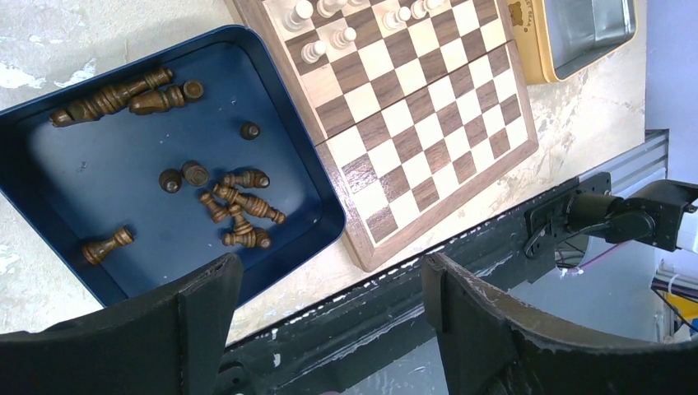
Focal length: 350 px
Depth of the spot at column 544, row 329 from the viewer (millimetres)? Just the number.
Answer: 71
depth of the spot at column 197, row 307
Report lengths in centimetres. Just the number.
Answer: 10.3
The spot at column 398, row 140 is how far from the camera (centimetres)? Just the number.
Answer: 35.6
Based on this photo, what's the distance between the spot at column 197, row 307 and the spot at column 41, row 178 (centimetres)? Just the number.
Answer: 23.3
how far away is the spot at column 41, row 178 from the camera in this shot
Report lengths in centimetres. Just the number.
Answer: 24.8
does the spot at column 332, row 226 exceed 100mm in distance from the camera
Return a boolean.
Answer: True
